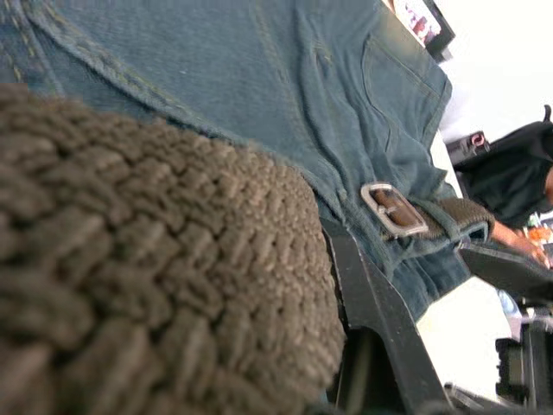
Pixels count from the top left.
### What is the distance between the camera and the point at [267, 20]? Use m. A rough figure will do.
about 0.22 meters

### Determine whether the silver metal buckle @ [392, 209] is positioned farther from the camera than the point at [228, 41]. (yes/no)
yes

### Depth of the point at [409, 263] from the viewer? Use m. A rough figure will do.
about 0.23 meters

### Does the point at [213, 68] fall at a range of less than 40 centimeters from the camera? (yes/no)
yes

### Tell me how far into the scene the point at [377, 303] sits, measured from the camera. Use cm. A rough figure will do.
about 6 centimeters

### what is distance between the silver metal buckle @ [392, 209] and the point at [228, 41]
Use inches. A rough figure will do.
about 6 inches

